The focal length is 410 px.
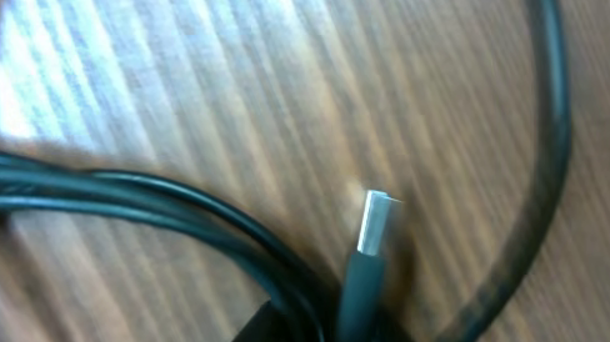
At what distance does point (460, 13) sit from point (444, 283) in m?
0.063

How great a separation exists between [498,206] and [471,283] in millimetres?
20

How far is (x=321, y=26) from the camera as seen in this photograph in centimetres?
8.9

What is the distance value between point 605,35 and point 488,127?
3.4cm

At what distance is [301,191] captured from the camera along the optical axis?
0.094m

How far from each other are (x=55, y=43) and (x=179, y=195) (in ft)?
0.135

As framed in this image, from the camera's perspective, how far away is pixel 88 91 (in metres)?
0.091

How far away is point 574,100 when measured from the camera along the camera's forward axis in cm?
9.0

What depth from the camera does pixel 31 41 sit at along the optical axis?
0.090 metres

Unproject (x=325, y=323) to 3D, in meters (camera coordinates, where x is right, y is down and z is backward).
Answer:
(0.005, 0.037, -0.096)

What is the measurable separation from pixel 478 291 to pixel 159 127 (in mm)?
85

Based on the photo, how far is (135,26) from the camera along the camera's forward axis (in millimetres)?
89

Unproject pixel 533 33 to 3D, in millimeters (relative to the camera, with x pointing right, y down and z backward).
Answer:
(52, -31, -88)

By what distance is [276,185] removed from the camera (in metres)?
0.093

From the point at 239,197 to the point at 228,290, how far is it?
0.074 feet

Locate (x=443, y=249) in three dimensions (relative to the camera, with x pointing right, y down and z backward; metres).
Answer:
(0.033, 0.019, -0.095)

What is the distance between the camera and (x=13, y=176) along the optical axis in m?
0.089

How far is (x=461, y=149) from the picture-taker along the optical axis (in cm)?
9.2
